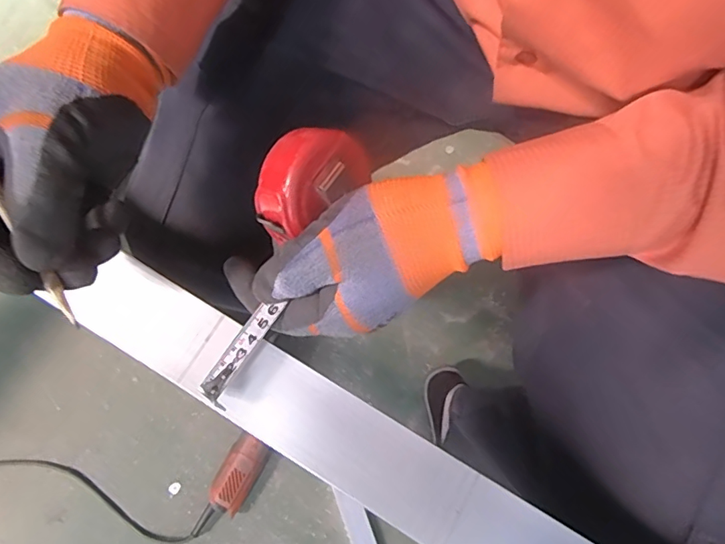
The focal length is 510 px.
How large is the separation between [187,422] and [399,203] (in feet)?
2.607

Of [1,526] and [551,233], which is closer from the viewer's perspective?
[551,233]

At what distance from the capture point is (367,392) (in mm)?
958

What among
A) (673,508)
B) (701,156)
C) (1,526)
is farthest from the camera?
(1,526)

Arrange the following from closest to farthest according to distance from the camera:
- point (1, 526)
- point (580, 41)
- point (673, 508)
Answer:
point (580, 41), point (673, 508), point (1, 526)

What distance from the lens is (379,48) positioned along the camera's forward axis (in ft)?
1.152

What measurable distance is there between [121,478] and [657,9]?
982mm

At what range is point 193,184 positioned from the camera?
372mm

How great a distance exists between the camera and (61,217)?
21.0cm

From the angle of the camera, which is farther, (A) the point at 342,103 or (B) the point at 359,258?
(A) the point at 342,103

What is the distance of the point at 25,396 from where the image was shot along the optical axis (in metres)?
0.895

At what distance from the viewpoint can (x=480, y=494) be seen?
290mm

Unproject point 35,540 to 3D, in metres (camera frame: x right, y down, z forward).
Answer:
(-0.568, 0.466, 0.843)

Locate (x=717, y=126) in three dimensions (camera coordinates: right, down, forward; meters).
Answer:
(0.149, -0.061, 0.228)

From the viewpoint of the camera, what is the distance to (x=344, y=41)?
0.346 meters

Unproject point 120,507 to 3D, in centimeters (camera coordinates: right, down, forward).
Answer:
(-42.5, 41.1, 86.1)

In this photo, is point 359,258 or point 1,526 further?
point 1,526

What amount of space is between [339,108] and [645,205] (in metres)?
0.211

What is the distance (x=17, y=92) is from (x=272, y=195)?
118 mm

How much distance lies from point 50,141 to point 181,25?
3.82 inches

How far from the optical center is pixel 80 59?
0.217 m

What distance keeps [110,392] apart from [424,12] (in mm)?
844

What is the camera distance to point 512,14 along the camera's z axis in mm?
271
